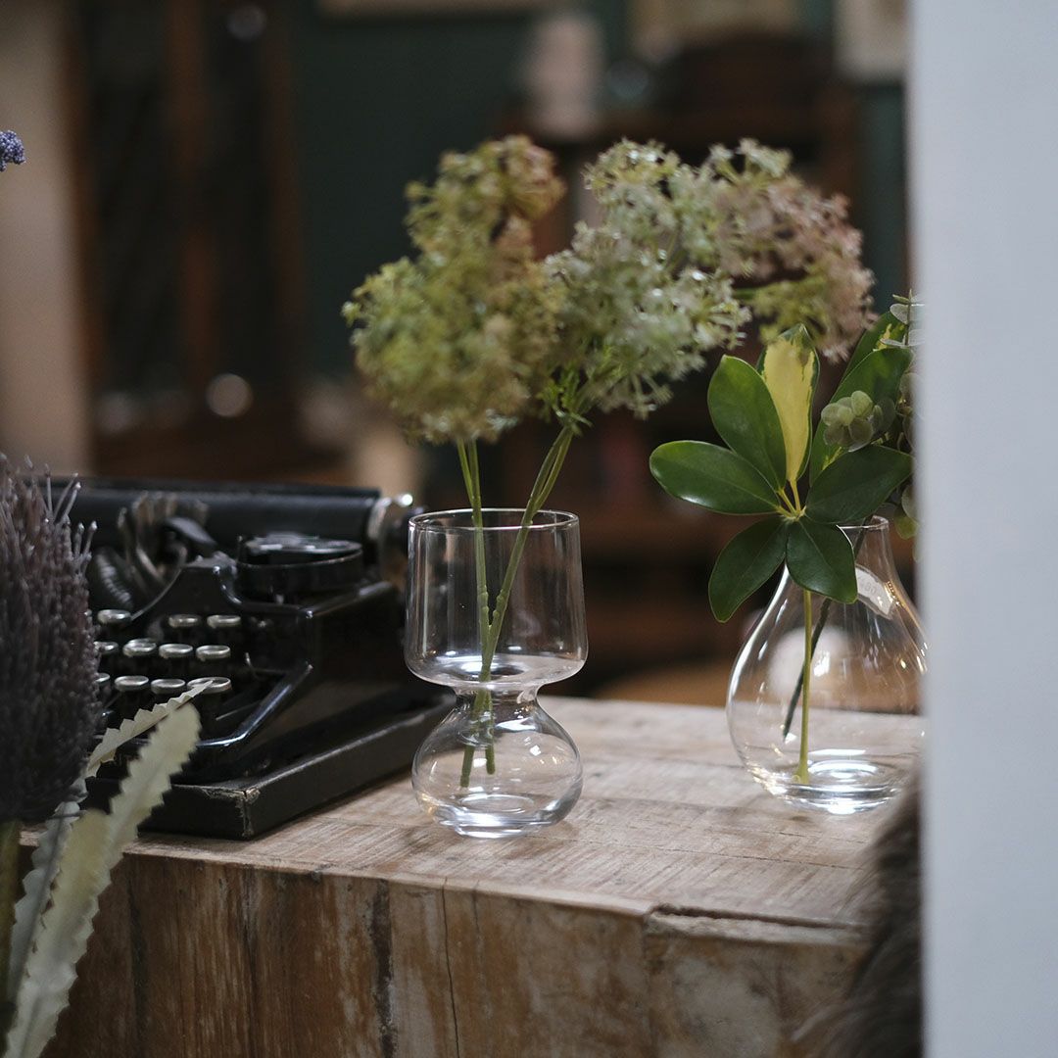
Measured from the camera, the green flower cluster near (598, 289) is 0.961 metres away.
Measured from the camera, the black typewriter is 1.131 metres away.
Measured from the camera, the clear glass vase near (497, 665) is 1.029 metres away.
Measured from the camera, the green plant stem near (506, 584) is 1.022 metres away.
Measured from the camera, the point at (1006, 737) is 0.782 metres away.
